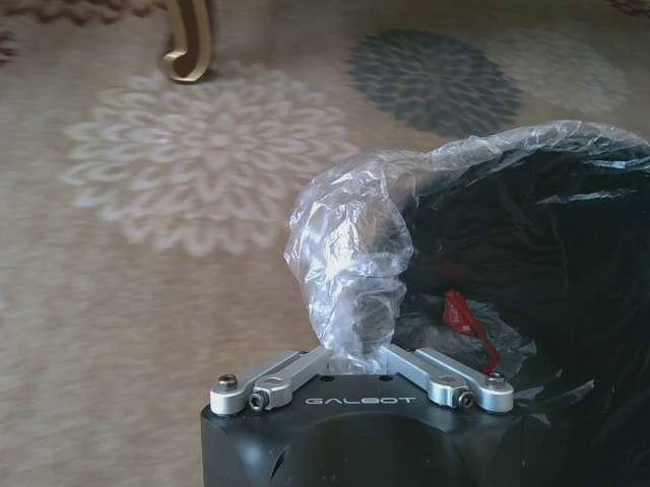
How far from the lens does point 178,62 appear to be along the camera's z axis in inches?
26.44

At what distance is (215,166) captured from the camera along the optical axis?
23.91 inches

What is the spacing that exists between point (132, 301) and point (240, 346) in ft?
0.460

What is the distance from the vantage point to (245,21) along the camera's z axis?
2.762 ft

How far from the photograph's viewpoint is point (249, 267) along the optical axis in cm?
52.1

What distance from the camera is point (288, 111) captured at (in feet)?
2.304

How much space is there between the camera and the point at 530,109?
31.97 inches

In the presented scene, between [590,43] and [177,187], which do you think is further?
[590,43]

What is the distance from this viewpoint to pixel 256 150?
0.638m

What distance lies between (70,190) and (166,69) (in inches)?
10.80

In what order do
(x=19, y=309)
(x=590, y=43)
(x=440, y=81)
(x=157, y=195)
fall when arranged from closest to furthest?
(x=19, y=309) → (x=157, y=195) → (x=440, y=81) → (x=590, y=43)

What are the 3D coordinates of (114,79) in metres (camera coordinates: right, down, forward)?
(-0.367, -0.293, 0.685)

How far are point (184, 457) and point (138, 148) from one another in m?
0.442

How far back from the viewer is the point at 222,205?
0.570 meters

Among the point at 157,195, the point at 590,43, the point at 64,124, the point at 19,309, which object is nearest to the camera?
the point at 19,309

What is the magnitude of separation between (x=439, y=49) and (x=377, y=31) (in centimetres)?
14.4

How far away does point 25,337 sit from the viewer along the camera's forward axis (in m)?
0.434

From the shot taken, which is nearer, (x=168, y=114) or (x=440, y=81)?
(x=168, y=114)

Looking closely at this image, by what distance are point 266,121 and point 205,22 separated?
0.173 m

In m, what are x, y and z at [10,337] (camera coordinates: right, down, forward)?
(-0.344, 0.097, 0.431)

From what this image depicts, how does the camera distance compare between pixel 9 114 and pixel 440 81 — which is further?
pixel 440 81

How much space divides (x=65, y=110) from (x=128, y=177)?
0.601 feet

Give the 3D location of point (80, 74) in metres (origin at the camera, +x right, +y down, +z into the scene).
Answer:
(-0.423, -0.300, 0.681)
